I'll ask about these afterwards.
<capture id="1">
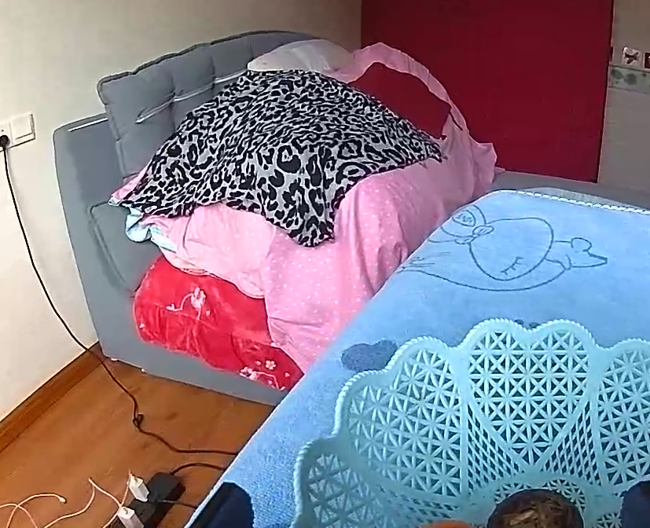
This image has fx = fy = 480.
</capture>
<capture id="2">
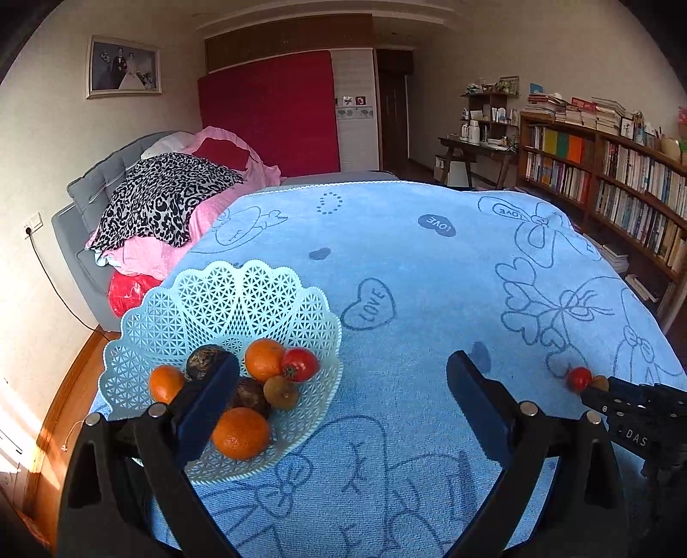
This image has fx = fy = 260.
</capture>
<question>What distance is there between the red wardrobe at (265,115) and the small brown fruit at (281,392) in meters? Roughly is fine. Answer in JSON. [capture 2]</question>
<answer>{"answer_m": 3.6}</answer>
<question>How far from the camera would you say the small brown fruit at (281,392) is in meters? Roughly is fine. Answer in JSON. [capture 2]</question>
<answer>{"answer_m": 0.2}</answer>
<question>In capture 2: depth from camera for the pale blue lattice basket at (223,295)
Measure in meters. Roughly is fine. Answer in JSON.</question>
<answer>{"answer_m": 0.3}</answer>
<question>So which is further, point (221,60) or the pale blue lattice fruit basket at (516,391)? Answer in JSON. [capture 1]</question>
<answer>{"answer": "point (221,60)"}</answer>
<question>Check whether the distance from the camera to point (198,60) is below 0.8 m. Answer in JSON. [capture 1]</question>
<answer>{"answer": false}</answer>
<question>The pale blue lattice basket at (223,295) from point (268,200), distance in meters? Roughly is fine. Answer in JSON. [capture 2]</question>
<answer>{"answer_m": 0.3}</answer>
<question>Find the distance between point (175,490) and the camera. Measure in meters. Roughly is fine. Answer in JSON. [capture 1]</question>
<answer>{"answer_m": 1.1}</answer>
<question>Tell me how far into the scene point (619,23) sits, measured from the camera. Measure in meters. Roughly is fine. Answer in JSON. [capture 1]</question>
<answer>{"answer_m": 2.7}</answer>
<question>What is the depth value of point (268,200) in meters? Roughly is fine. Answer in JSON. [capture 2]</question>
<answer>{"answer_m": 0.5}</answer>
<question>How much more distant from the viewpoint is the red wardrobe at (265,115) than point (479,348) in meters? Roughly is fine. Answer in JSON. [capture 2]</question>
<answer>{"answer_m": 2.6}</answer>
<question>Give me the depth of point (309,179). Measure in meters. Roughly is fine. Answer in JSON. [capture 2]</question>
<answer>{"answer_m": 2.6}</answer>
